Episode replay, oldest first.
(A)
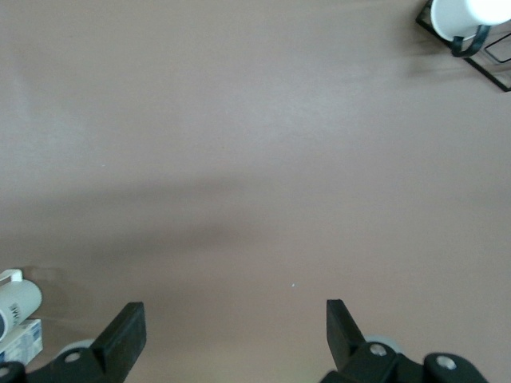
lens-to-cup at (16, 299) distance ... 55.7 centimetres.
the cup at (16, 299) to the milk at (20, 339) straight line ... 8.2 centimetres.
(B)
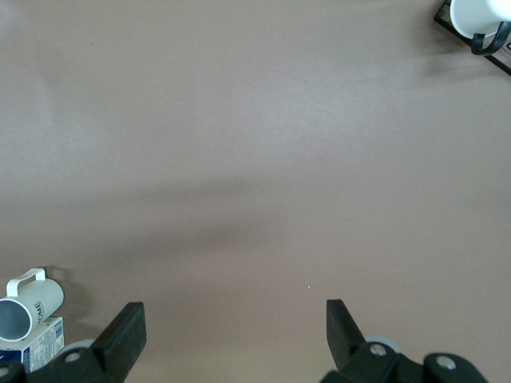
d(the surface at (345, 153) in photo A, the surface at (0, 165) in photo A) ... 65.9 centimetres.
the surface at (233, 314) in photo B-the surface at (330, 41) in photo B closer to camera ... The surface at (330, 41) in photo B.
